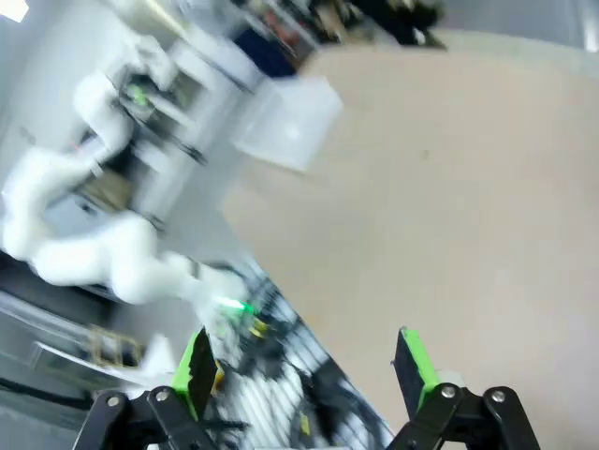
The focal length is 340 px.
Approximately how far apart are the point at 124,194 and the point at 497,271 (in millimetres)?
3839

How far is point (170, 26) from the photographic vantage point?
3.100 m

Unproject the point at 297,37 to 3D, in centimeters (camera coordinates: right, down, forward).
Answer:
(-3.5, -195.9, 294.6)

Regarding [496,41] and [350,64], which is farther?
[496,41]

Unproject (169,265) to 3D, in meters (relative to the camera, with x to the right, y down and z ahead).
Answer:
(-0.329, 0.075, 0.809)

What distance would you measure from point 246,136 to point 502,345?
0.825 m

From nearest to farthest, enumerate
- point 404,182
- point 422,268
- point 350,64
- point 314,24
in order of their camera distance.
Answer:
point 422,268 → point 404,182 → point 350,64 → point 314,24

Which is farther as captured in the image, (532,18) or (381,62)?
(532,18)

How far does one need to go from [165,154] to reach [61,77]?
159.9 centimetres

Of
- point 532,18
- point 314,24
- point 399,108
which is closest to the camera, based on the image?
point 399,108

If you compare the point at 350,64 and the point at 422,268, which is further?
the point at 350,64

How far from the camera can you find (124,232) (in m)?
0.762

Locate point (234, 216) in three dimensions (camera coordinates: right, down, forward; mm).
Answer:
(-181, -54, 914)

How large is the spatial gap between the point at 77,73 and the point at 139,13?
3.134 ft

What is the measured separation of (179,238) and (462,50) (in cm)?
304.5

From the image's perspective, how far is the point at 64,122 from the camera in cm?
298.7

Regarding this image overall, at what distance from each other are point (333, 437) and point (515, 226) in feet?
1.680

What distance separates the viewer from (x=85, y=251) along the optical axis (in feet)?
2.254

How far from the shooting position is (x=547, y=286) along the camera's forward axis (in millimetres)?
321

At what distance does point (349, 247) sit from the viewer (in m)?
0.575

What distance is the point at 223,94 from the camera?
3724 mm

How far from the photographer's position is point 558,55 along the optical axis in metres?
1.207

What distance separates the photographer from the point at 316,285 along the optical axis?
0.595 metres
